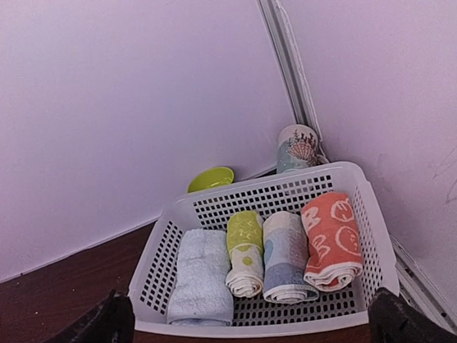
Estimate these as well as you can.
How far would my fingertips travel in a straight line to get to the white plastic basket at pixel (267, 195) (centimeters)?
Approximately 37.6 centimeters.

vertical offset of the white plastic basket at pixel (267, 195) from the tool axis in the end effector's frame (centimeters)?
It's 15.3 centimeters down in the gripper's frame.

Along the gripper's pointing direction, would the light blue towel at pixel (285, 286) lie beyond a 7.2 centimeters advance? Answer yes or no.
Yes

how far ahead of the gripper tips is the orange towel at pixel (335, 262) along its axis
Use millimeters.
Roughly 178 millimeters ahead of the tips.

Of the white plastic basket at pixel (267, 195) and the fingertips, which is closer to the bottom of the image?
The fingertips are closer to the bottom edge than the white plastic basket at pixel (267, 195).

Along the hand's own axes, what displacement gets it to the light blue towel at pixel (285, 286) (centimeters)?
It's 5.0 centimeters right, 19.1 centimeters down and 17.5 centimeters forward in the gripper's frame.

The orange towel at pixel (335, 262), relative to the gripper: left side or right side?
Right, judging by the image.

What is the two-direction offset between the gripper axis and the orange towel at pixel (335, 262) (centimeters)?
In gripper coordinates, pointing the fingers straight at the orange towel at pixel (335, 262) calls for a shift of 10.8 centimeters right and 15.3 centimeters down.

